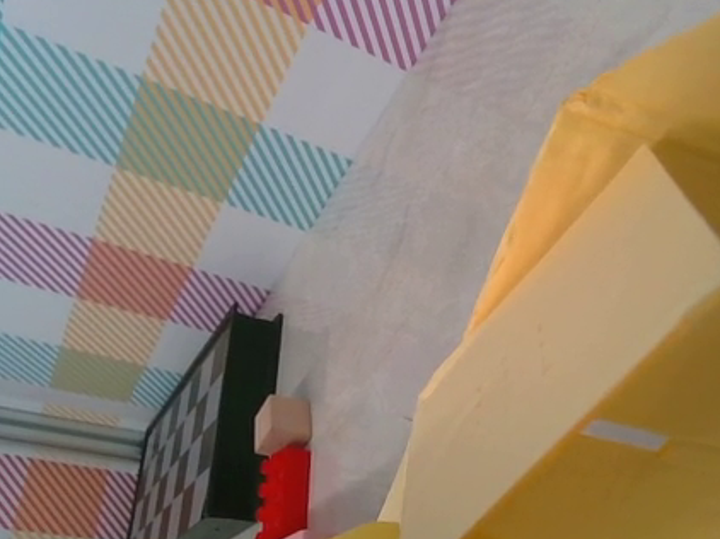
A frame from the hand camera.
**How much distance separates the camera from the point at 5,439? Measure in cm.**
78.3 centimeters

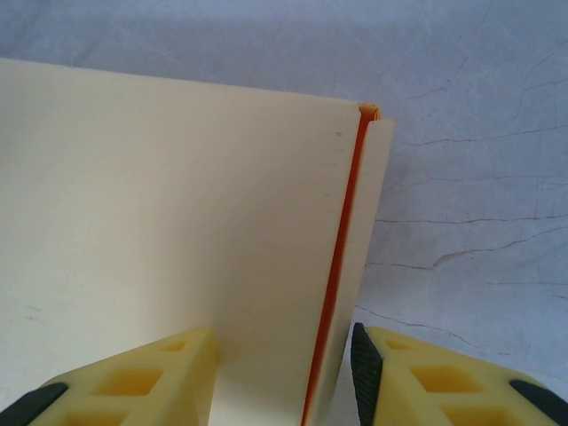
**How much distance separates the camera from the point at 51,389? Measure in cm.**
6.2 centimeters

